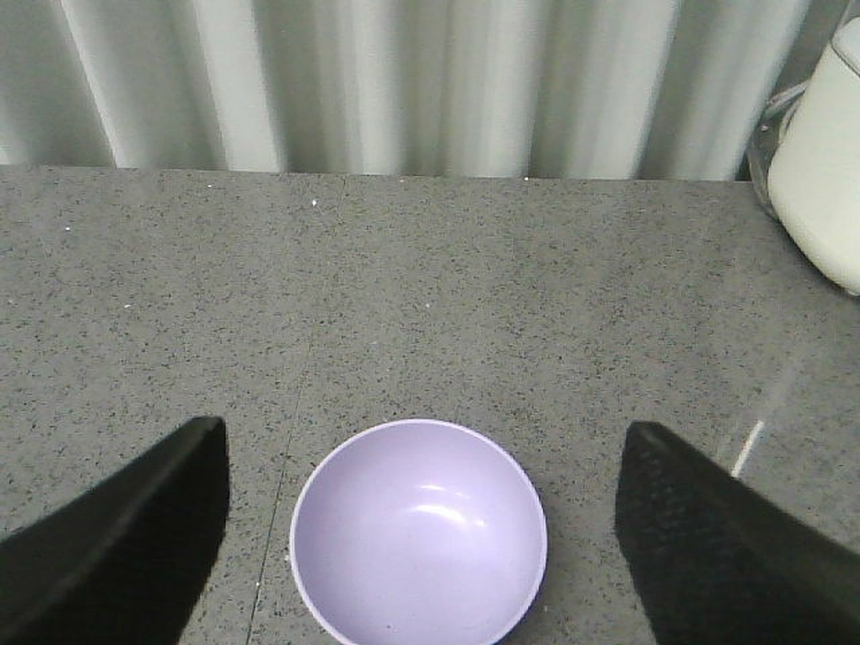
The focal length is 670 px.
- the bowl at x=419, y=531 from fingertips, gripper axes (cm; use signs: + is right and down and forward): [-0.3, +19.8, +22.0]
